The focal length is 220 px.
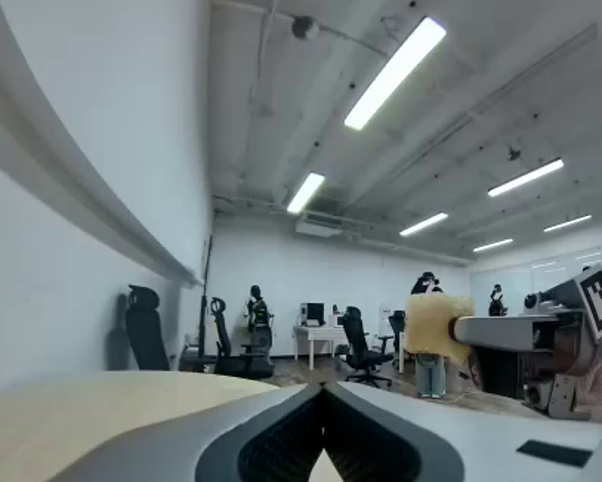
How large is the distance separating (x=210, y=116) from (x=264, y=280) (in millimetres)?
3147

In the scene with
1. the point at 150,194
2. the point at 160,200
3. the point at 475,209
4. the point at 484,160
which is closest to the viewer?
the point at 150,194

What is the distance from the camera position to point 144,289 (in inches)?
52.52

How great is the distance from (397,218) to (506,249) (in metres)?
3.490

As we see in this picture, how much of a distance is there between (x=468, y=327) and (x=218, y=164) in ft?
11.725

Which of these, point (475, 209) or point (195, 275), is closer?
point (195, 275)

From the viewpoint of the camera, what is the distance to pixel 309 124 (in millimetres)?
2787

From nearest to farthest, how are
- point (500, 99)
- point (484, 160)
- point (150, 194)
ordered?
point (150, 194) → point (500, 99) → point (484, 160)

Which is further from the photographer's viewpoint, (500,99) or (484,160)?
(484,160)

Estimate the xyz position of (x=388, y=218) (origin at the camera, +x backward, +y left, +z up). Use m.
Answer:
(-5.154, -2.083, 0.587)

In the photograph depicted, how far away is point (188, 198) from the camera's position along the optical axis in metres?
2.268

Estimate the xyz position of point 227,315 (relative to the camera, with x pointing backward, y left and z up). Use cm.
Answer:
(-413.9, 146.7, -142.9)

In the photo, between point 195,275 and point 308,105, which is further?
point 195,275

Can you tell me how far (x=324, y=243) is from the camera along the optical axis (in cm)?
518.0

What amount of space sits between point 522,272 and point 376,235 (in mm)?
4222

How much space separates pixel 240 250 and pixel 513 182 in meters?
5.010

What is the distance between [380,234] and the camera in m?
5.215

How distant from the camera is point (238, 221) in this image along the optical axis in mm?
4802

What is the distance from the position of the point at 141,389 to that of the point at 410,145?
148.75 inches

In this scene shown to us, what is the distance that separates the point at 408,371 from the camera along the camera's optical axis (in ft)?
9.897

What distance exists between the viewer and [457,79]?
1.839 m

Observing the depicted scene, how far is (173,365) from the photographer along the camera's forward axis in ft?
7.785

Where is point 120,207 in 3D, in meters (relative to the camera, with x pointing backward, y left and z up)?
(-0.947, 0.871, 0.182)
